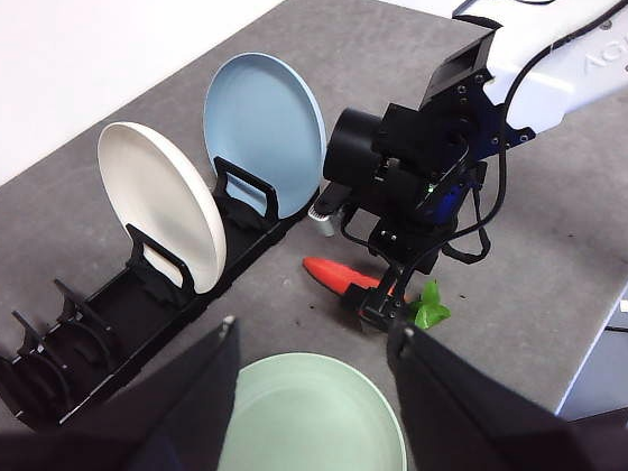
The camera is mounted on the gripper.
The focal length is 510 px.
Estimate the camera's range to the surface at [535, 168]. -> 0.676 m.
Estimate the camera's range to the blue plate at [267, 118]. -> 0.630 m.
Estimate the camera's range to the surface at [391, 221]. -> 0.445 m.
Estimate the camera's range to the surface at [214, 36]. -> 0.967 m.
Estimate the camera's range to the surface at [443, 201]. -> 0.402 m.
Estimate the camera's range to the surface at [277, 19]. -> 1.025 m.
